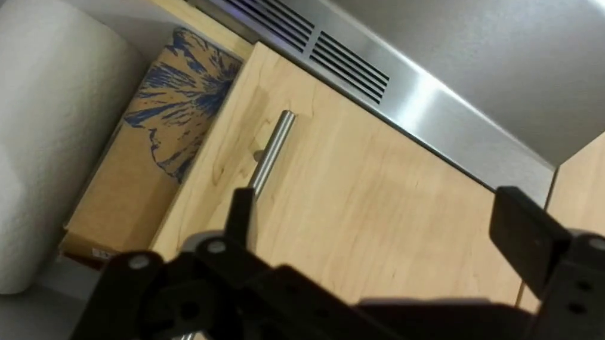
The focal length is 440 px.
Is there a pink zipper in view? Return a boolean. false
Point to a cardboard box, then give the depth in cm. column 119, row 203, 33.4 cm
